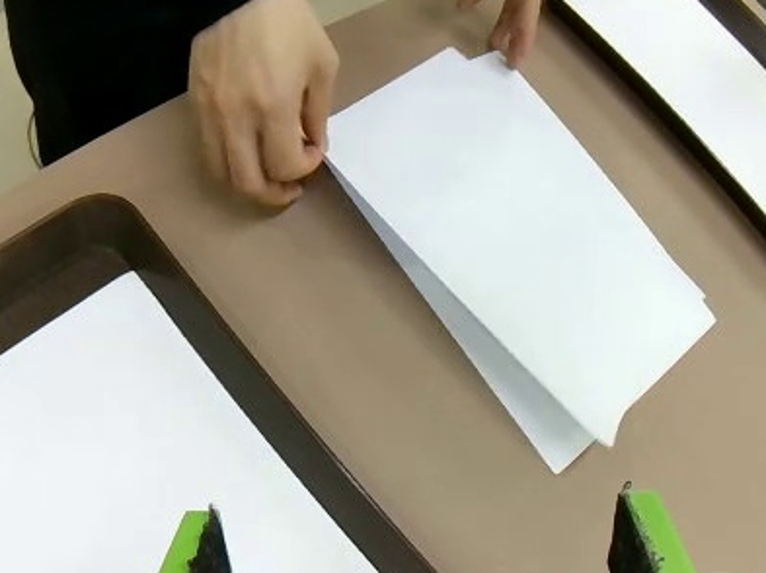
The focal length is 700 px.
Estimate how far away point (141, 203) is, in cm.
43.4
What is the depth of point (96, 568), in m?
0.337
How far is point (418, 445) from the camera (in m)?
0.422
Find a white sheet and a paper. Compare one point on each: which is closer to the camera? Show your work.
White sheet: pixel (550, 281), depth ≈ 49.9 cm
Paper: pixel (638, 6), depth ≈ 67.0 cm
Depths: 49.9 < 67.0
Closer: white sheet
